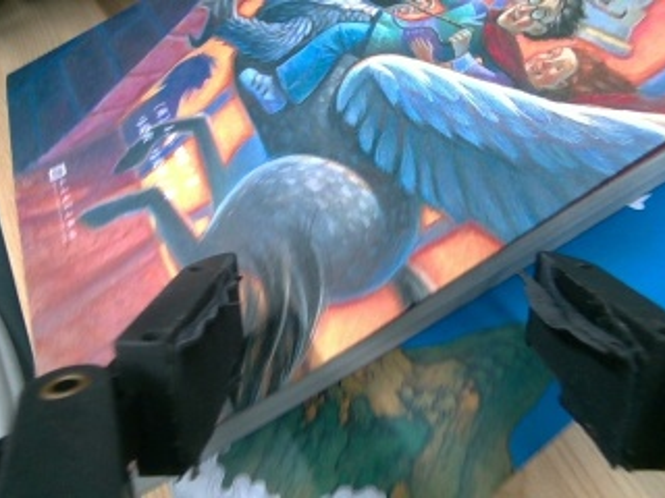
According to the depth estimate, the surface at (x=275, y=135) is 13.0 centimetres from the camera.
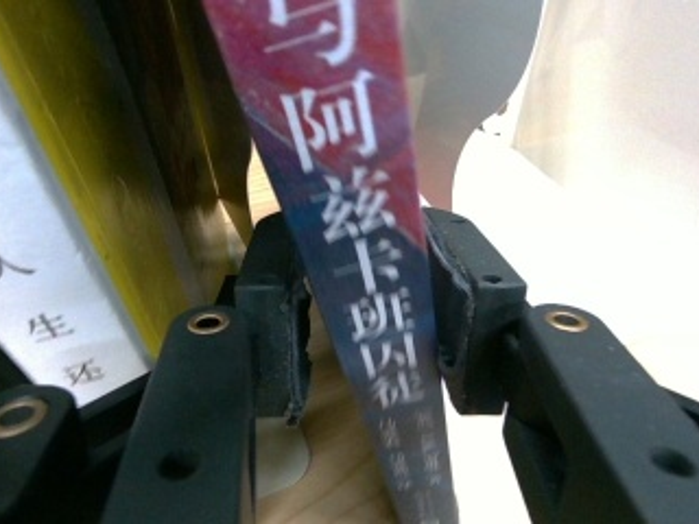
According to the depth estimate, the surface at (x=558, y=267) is 21.5 centimetres from the camera.
